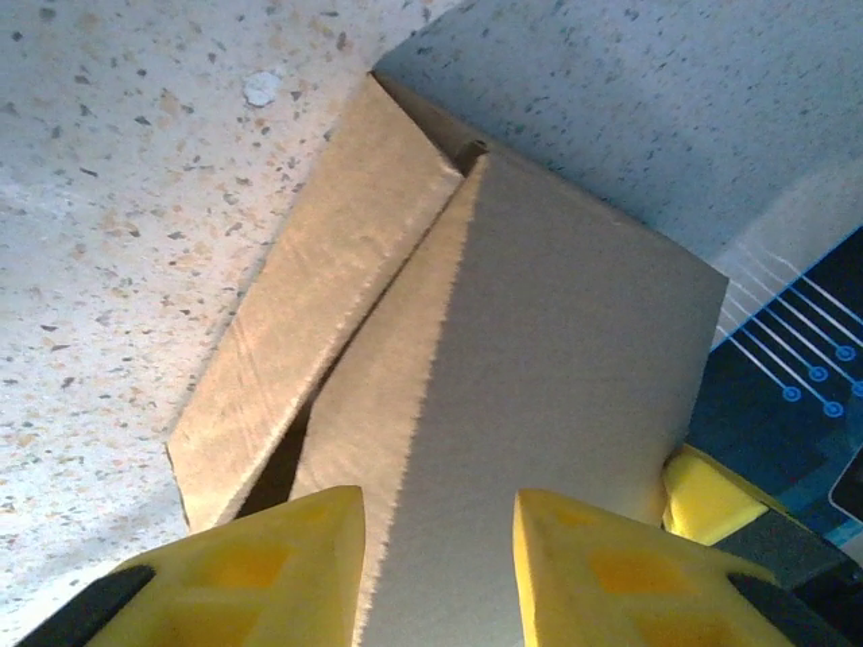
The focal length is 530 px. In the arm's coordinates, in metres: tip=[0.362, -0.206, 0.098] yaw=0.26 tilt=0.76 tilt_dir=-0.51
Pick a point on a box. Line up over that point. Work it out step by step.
Box: at (463, 333)
Where the gripper would land: (251, 224)
Gap right in the image ~ 0.024 m
Gap up in the image ~ 0.002 m
Image right, in the arm's axes = (cos(yaw), sin(yaw)) = (cos(0.26), sin(0.26)) = (0.966, 0.257)
Image up, in the arm's axes = (-sin(yaw), cos(yaw)) = (-0.257, 0.966)
Move = gap right * image right + gap up * image up = 0.024 * (0.966, 0.257) + 0.002 * (-0.257, 0.966) = (0.023, 0.008) m
Goal = tip + move = (0.362, -0.206) + (0.023, 0.008) = (0.385, -0.198) m
Length of the move = sqrt(0.023**2 + 0.008**2) = 0.024 m
Lined up to begin with (within 0.02 m)? 0.024 >= 0.02, so no
